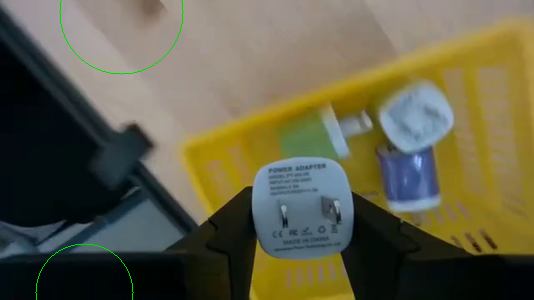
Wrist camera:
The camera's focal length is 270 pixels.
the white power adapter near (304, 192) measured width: 3 centimeters
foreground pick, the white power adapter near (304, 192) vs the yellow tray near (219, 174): the white power adapter
